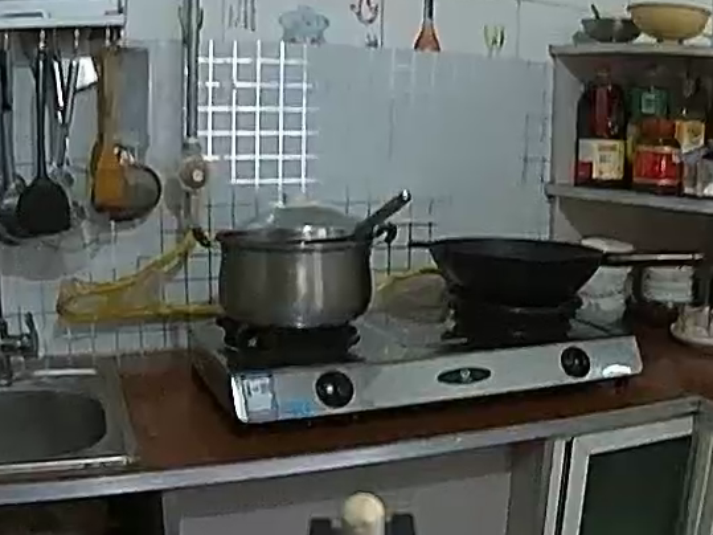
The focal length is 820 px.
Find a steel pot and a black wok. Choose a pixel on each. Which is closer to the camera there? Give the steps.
Steel pot: at (290, 273), depth ≈ 123.0 cm
Black wok: at (503, 273), depth ≈ 137.8 cm
Compare the depths: 123.0 < 137.8
Closer: steel pot
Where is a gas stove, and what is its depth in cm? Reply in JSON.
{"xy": [386, 362], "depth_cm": 121.2}
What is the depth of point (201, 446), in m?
1.096
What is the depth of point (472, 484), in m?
1.283
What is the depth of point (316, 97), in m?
1.589
